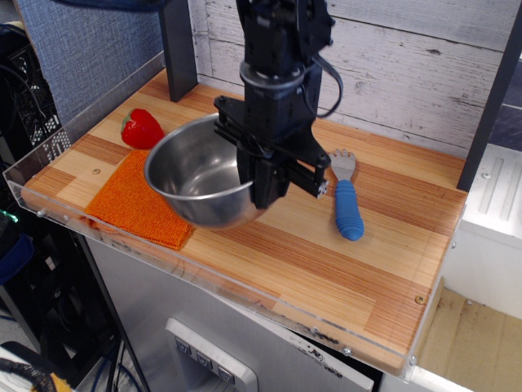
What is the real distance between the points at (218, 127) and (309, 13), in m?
0.132
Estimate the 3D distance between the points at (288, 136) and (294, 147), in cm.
1.1
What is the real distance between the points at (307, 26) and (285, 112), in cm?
6.0
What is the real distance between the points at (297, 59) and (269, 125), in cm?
4.6
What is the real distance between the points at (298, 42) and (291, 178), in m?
0.097
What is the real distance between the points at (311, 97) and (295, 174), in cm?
5.1
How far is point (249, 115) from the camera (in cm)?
32.5
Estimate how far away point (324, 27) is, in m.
0.286
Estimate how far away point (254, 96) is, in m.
0.311
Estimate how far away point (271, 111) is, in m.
0.307
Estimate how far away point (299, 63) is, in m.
0.298
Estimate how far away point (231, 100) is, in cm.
35.3
